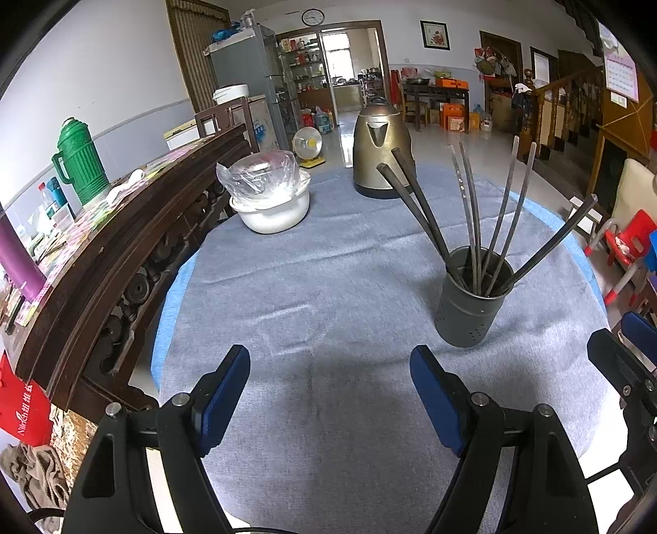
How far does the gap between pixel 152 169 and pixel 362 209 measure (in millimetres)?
573

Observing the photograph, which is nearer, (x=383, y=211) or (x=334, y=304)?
(x=334, y=304)

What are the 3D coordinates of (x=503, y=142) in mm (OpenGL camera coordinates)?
(2554, 2033, -2589)

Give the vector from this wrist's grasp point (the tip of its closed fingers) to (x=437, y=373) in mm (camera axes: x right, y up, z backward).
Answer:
(41, 1, 47)

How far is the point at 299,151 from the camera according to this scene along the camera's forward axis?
227.7cm

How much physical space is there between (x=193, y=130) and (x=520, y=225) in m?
1.757

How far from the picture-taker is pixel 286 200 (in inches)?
17.12

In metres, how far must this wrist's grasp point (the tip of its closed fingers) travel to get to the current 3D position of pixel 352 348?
0.180

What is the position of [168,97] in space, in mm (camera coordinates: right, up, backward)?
(-1299, 1509, -1327)

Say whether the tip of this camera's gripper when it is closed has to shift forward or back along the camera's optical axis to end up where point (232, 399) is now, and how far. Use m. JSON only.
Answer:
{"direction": "back", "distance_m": 0.045}

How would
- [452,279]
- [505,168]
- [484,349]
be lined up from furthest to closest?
[505,168] → [484,349] → [452,279]

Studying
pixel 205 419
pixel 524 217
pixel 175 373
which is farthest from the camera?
pixel 524 217

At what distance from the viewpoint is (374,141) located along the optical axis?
1.466 feet

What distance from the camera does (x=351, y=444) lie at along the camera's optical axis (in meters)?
0.220

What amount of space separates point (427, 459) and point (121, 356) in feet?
1.573

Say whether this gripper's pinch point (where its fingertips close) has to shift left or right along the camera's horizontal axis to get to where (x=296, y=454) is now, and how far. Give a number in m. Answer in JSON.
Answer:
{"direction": "left", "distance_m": 0.033}

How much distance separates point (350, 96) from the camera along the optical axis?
369.3 cm

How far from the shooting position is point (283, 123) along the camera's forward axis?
2.363 meters

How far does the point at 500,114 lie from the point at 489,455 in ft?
16.580

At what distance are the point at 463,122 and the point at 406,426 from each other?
4248 mm

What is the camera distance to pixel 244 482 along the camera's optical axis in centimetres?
19.8

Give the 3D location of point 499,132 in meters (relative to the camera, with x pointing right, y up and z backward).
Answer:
(2.955, 2.585, -3.023)

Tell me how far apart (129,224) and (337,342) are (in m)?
0.410

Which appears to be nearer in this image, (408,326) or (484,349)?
(484,349)

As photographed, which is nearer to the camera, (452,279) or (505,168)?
(452,279)

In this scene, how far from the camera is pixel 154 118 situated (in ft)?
4.056

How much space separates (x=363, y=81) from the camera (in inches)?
136.74
